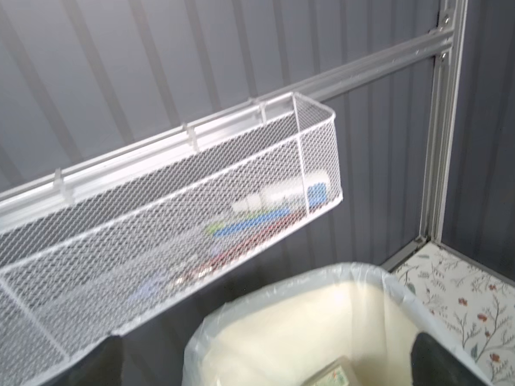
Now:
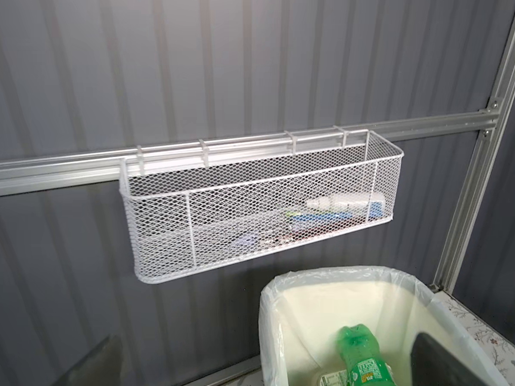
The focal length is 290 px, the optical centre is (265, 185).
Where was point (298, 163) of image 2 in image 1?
[208, 160]
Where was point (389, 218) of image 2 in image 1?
[339, 198]
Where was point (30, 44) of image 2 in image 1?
out of view
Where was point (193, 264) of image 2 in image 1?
[63, 356]
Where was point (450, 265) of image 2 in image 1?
[433, 212]
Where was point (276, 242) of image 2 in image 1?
[186, 282]
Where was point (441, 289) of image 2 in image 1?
[429, 239]
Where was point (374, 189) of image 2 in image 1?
[306, 172]
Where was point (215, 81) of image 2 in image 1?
[48, 83]
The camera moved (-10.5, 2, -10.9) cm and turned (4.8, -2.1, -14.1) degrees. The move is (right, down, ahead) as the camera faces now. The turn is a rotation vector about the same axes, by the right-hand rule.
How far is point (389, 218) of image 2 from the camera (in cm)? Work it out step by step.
Same point in image 1: (339, 198)
Lens distortion: small
Corrected for the turn = (339, 198) rotated by (-4.8, 2.1, 14.1) degrees = (343, 242)
Parallax in x = 343 - 389 = -46 px
Pixels from centre = 343 - 265 = 78 px
Depth = (focal length × move right - pixels from centre × move ahead) / parallax = (290 × (-10.5) - 78 × (-10.9)) / (-46) = (-3045 - (-850.2)) / (-46) = -2194.8 / (-46) = 47.7 cm
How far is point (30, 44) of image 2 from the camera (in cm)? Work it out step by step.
Same point in image 1: out of view, so can't triangulate
Depth ≈ 31.7 cm
